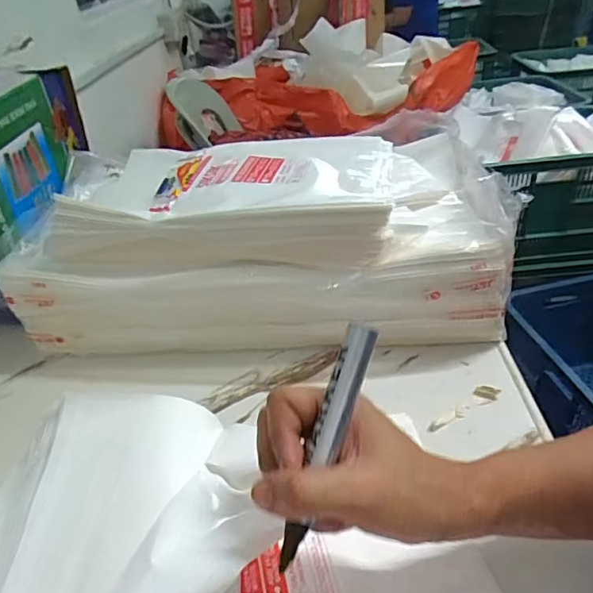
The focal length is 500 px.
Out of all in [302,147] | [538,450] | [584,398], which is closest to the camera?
[538,450]

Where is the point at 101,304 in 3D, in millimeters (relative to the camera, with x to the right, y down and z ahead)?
(-183, 7, 471)

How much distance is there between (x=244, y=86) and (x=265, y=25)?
304 mm

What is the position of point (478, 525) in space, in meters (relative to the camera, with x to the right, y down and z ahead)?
(0.090, 0.114, 0.249)

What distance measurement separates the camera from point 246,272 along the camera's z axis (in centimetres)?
45.2

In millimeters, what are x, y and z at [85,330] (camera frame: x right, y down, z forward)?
(-203, 33, 483)

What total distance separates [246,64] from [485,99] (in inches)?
31.85

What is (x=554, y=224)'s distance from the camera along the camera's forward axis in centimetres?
124.6

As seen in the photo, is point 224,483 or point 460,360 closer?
point 224,483

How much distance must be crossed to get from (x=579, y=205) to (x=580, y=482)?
1.145 metres

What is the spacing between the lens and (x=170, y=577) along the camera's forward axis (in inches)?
9.66

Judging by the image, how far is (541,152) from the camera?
1.246 m

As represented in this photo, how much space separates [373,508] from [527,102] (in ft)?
5.720

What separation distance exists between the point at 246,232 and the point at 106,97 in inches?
39.62

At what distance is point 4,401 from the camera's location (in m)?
0.466

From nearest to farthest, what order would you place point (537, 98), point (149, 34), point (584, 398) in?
point (584, 398) < point (149, 34) < point (537, 98)

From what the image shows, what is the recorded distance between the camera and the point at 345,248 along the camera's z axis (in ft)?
1.445

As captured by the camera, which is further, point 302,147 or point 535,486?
point 302,147

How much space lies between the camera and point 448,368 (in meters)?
0.450

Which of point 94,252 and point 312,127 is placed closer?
point 94,252

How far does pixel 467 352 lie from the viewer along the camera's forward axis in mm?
463

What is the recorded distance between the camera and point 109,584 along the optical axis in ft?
0.888

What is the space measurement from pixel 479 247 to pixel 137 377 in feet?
1.087
